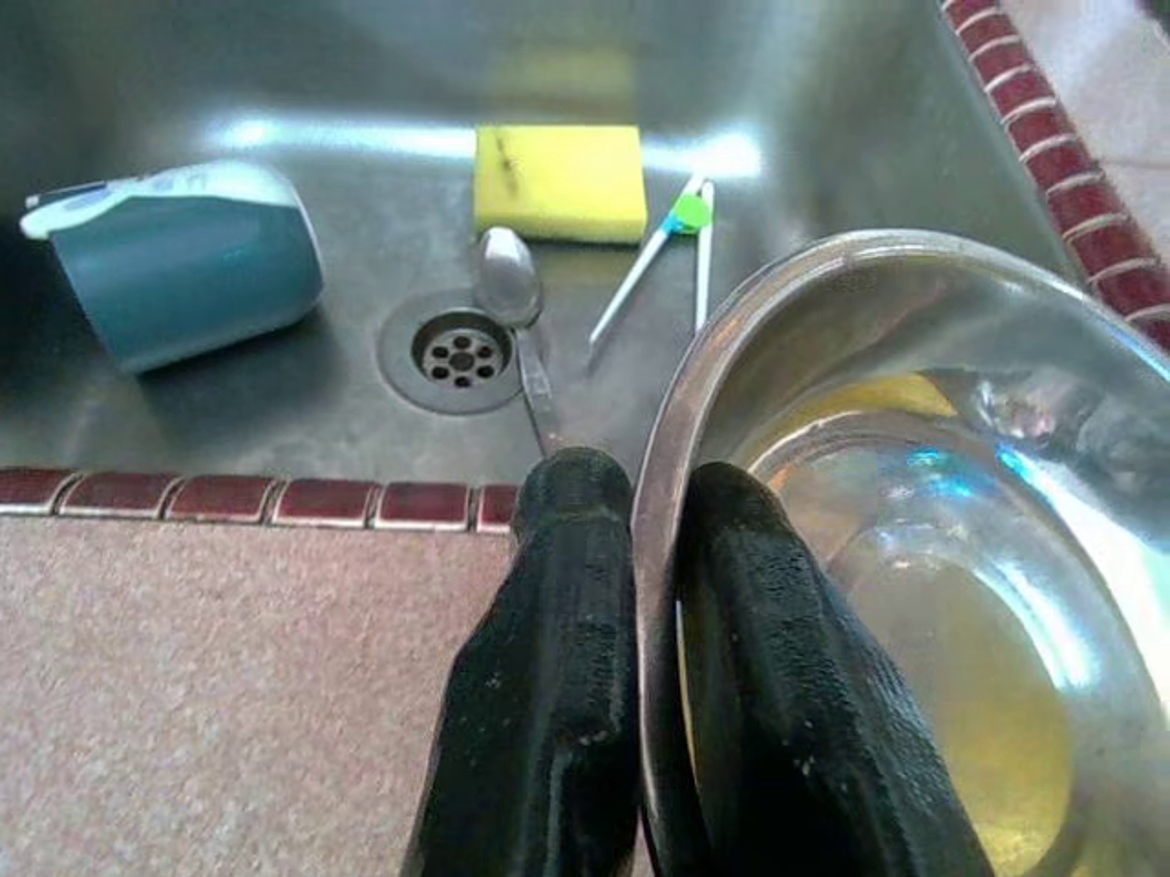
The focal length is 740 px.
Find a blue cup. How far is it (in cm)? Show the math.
Pixel: (174, 254)
Opposite edges: (151, 175), (202, 352)
Size in the image = sqrt((202 - 151)^2 + (352 - 175)^2) = 184 px
True size: about 7.4 cm
Distance = focal length * true size / size in the image = 740 * 7.4 / 184 = 29.8 cm
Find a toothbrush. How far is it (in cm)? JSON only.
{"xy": [648, 267], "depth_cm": 40.4}
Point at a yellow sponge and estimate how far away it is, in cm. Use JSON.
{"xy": [558, 178], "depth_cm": 39.8}
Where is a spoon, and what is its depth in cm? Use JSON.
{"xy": [514, 304], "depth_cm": 37.4}
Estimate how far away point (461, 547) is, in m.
0.148
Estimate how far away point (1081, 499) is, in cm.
16.0
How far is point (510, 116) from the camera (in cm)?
41.9
